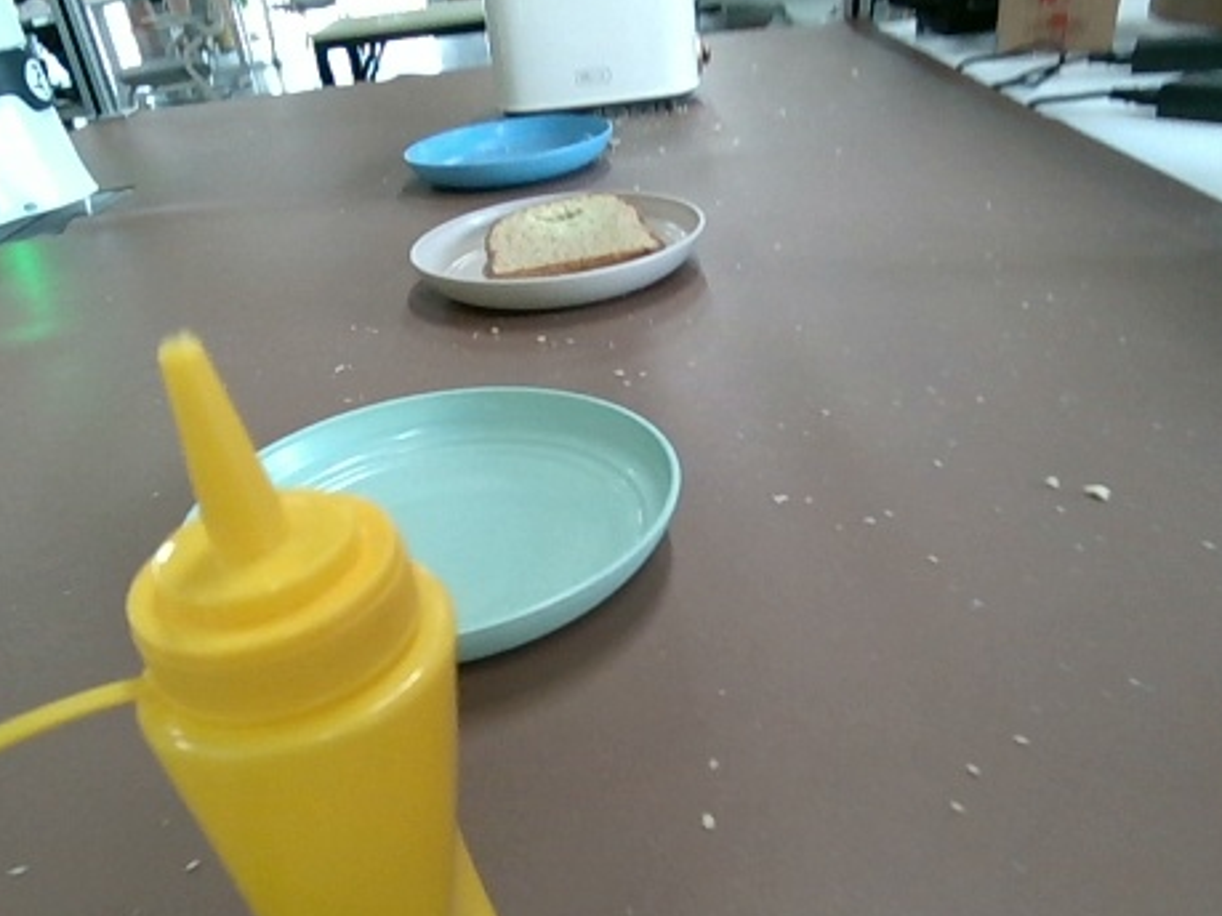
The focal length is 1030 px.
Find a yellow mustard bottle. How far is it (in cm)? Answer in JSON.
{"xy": [294, 637], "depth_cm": 12.8}
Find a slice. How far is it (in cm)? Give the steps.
Pixel: (573, 235)
Endpoints: (489, 251), (643, 220)
Size in the image = sqrt((643 - 489)**2 + (251 - 220)**2) = 157 px
Actual size ~ 10.6 cm
Depth = focal length * actual size / size in the image = 1030 * 10.6 / 157 = 69.5 cm
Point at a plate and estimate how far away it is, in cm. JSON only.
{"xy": [531, 496], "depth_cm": 43.9}
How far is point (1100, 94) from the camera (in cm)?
96.3
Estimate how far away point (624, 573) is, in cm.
35.9
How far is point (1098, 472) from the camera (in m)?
0.41
